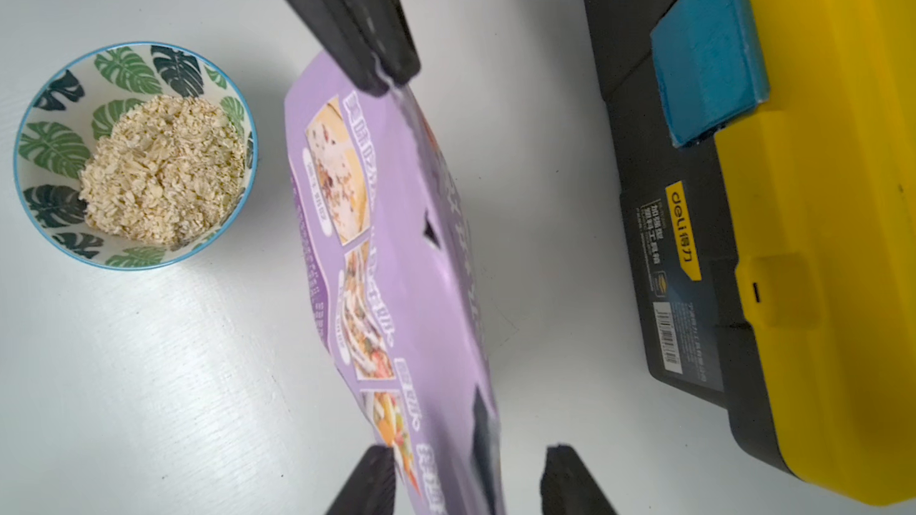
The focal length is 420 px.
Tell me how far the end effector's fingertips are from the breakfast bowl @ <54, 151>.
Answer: Estimated at 11.4 in.
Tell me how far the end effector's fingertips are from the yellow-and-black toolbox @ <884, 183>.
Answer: Estimated at 6.5 in.
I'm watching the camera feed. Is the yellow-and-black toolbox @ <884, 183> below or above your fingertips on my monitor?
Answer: In the photo, the yellow-and-black toolbox @ <884, 183> is above the fingertips.
